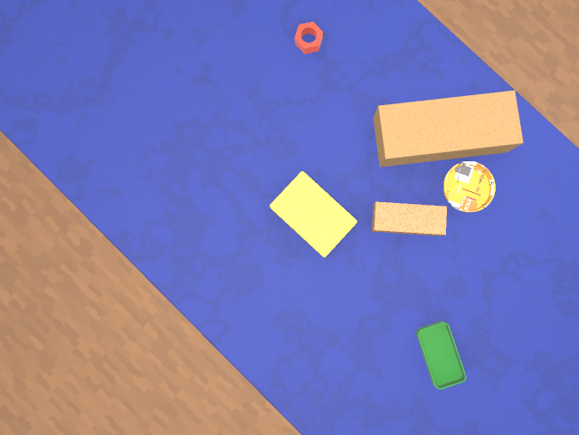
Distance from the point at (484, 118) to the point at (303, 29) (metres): 0.300
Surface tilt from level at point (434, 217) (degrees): 0
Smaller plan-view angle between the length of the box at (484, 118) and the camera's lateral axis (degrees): 6
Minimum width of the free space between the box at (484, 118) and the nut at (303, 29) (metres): 0.135
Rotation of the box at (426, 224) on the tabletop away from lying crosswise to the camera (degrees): 4
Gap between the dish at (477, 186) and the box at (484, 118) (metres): 0.009
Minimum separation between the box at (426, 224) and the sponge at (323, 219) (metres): 0.025
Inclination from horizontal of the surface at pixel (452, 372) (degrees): 0
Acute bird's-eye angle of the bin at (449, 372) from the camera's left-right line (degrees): 73
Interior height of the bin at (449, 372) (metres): 0.013
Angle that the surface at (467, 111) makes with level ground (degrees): 0
